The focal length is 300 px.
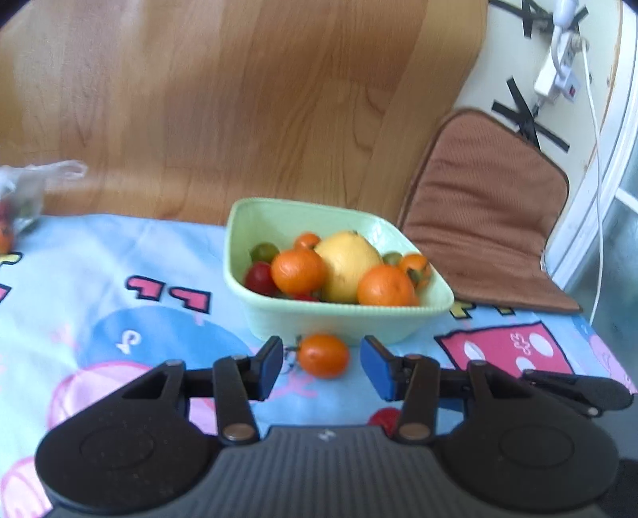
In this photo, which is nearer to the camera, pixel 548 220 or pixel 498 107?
pixel 498 107

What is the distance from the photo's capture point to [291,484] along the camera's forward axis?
0.042 m

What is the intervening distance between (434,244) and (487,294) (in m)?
0.120

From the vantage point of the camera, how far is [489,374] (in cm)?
8.4

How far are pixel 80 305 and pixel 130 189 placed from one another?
201mm

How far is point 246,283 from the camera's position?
0.220 m

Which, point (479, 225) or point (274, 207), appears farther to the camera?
point (479, 225)

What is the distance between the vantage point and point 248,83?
27.6 centimetres

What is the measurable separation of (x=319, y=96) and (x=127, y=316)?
0.301m

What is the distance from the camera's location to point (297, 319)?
7.05 inches

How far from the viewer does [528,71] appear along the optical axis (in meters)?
0.301

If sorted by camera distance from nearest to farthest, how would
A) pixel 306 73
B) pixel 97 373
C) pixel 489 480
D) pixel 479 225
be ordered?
pixel 489 480 < pixel 97 373 < pixel 306 73 < pixel 479 225

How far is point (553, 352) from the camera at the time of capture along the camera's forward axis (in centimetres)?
27.6

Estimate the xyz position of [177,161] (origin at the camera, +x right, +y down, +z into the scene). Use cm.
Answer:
(-18.7, -14.2, 32.1)

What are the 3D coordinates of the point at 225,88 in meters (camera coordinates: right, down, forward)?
(-0.114, -0.210, 0.274)

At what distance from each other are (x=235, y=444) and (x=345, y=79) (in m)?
0.354

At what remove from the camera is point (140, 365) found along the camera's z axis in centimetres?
15.7
